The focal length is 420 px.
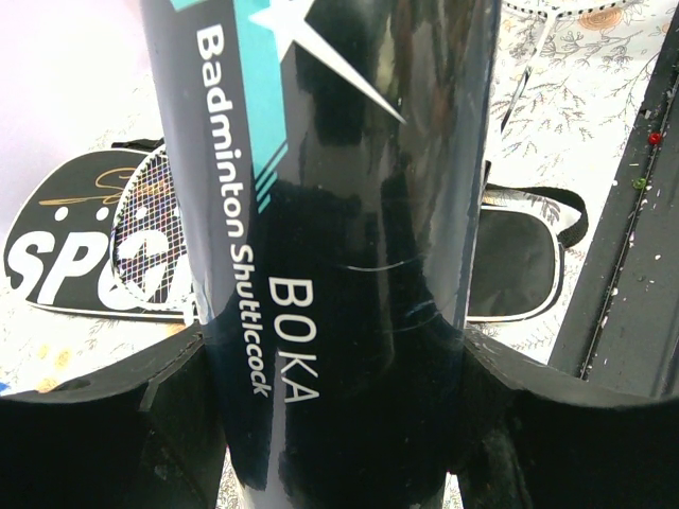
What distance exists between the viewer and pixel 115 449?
0.06 m

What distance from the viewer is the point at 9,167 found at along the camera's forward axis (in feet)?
1.91

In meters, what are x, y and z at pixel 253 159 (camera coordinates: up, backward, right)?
(0.015, -0.062, -0.013)

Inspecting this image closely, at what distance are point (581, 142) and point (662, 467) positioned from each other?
1.342 ft

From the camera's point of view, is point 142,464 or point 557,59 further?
point 557,59

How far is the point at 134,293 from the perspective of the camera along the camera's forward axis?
0.47m

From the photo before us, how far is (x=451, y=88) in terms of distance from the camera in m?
0.06

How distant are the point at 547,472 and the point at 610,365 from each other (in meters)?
0.29

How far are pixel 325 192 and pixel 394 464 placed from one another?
61mm

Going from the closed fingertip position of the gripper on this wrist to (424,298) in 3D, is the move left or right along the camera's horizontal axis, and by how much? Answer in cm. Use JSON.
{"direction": "right", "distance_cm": 1.7}

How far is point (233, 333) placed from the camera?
80 mm

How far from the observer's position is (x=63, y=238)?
0.54 metres

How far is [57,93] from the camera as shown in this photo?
1.985 ft

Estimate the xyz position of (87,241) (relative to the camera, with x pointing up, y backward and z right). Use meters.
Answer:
(0.022, -0.527, -0.326)

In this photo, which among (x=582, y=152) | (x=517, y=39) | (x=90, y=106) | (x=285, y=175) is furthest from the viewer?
(x=90, y=106)

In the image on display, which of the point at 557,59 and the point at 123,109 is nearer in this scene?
the point at 557,59

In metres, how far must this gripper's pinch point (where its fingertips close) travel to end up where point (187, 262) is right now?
0.36

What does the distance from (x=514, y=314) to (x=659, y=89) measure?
27.0cm

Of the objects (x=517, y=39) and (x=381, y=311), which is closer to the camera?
(x=381, y=311)

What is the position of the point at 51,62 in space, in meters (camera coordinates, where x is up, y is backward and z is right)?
(0.281, -0.585, -0.414)

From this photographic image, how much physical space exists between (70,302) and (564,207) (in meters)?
0.54

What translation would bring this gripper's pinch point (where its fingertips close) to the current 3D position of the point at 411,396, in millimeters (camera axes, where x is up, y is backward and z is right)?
(-8, 68, 16)

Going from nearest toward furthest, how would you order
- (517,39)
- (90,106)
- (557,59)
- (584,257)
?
1. (584,257)
2. (557,59)
3. (517,39)
4. (90,106)

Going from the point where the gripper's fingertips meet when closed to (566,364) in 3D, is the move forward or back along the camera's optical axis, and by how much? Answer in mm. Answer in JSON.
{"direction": "forward", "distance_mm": 162}

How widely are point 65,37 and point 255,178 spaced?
0.72 meters

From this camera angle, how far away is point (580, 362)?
1.013ft

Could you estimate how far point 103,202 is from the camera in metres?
0.55
